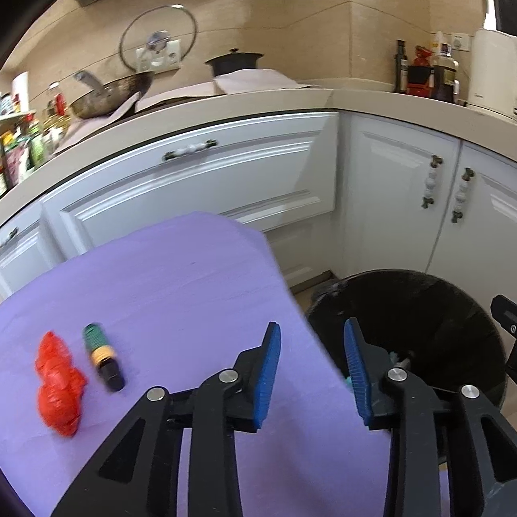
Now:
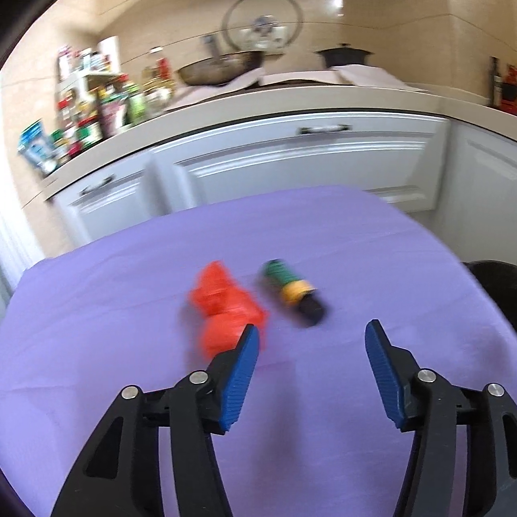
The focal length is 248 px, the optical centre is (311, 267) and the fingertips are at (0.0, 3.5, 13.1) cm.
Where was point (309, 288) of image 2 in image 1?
[105, 356]
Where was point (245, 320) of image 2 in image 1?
[54, 392]
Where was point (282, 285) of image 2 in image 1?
[91, 352]
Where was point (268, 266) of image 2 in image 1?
[86, 331]
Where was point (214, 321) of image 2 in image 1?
[42, 392]
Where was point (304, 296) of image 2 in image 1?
[101, 365]
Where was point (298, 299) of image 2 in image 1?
[98, 368]
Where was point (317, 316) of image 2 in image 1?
[117, 382]
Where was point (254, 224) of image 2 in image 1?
[101, 277]
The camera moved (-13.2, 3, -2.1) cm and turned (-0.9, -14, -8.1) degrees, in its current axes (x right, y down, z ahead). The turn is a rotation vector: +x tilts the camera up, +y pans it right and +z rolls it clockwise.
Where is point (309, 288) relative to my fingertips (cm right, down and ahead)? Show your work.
Same point in image 1: (105, 356)
Lens distortion: too large to triangulate
Depth by eye ≈ 19.5 cm
Right of the camera = (x - centre x) * depth / focal length = (309 - 311) * 19.5 / 248 = -0.2 cm
Down from the camera = (y - centre y) * depth / focal length = (288 - 267) * 19.5 / 248 = 1.7 cm
From the fingertips = (right, down, depth) - fingertips = (-0.2, 1.7, 19.5) - (0.0, 3.5, 13.1) = (-0.2, -1.8, 6.4) cm
Is that point where the fingertips would close? no
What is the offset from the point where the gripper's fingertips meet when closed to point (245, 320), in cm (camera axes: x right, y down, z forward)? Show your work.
Same point in image 1: (54, 392)
Lens distortion: too large to triangulate
Depth by eye ≈ 15.2 cm
Right of the camera ≈ -4.2 cm
Down from the camera ≈ 3.4 cm
From the fingertips = (right, down, depth) - fingertips = (-4.2, 3.4, 15.2) - (0.0, 3.5, 13.1) = (-4.2, -0.1, 2.1) cm
Is that point where the fingertips would close? no
